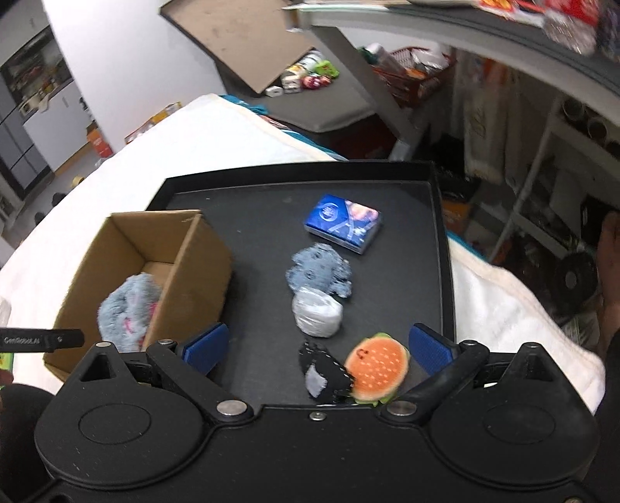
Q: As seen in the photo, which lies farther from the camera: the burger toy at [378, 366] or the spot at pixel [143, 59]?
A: The spot at pixel [143, 59].
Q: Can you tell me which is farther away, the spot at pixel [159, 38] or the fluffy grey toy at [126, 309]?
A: The spot at pixel [159, 38].
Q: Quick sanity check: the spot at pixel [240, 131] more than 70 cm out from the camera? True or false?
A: False.
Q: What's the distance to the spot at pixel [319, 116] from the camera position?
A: 56.1 cm.
